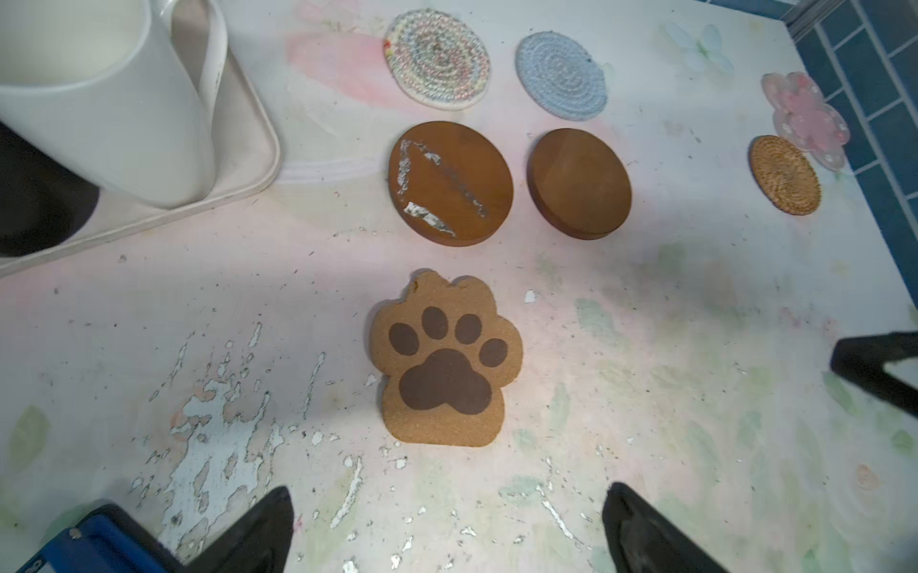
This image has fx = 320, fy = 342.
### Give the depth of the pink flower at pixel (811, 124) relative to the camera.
17.9 in

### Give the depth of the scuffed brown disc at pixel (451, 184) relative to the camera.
10.7 in

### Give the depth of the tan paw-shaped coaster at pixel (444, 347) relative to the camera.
9.5 in

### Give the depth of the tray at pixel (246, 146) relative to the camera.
9.5 in

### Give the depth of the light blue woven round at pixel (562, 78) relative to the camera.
13.6 in

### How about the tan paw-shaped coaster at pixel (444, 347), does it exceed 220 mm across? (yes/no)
no

